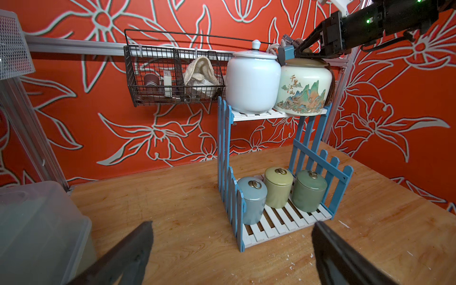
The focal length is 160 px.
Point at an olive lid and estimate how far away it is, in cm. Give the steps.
Pixel: (279, 176)
Endpoints: (265, 173), (293, 179)
Span in the image = √((293 - 265)² + (179 - 173)²) = 29 px
True span ≈ 7.7 cm
Depth = focal length × true span / span in the image = 160 × 7.7 / 29 = 42.5 cm
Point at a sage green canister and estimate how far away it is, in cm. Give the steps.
Pixel: (311, 184)
Endpoints: (301, 210), (315, 172)
Span in the image = √((315 - 301)² + (210 - 172)²) = 40 px
True span ≈ 11.1 cm
Depth = focal length × true span / span in the image = 160 × 11.1 / 40 = 44.4 cm
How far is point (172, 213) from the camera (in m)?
0.447
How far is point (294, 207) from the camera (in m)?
0.479
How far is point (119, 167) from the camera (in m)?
0.574
